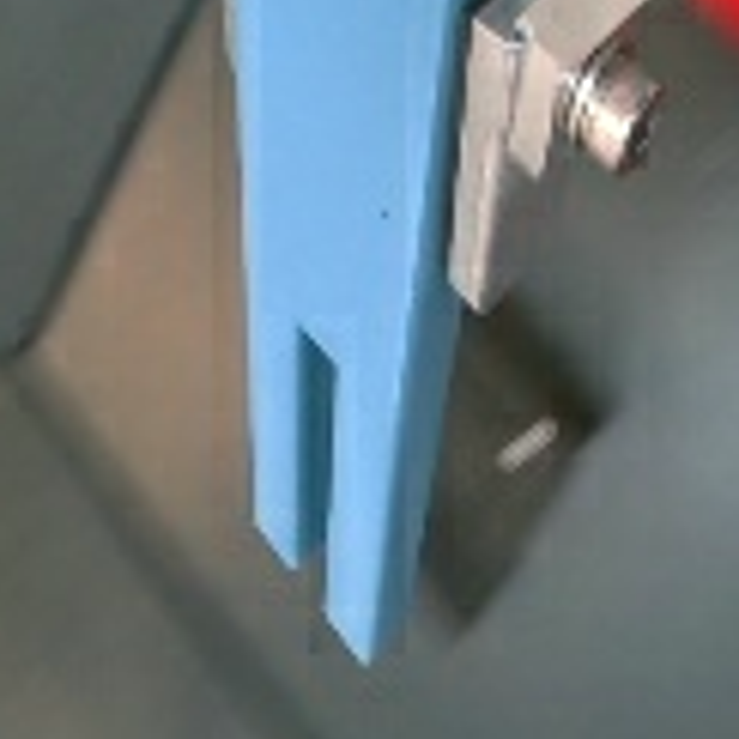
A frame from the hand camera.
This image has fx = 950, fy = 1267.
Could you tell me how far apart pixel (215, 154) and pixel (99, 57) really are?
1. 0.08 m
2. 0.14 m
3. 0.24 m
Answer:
1
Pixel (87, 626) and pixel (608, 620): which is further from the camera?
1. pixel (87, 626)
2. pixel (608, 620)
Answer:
1
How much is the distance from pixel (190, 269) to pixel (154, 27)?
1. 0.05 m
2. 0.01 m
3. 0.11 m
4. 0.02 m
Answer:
3
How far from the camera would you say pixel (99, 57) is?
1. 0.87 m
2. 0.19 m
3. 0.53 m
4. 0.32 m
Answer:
3
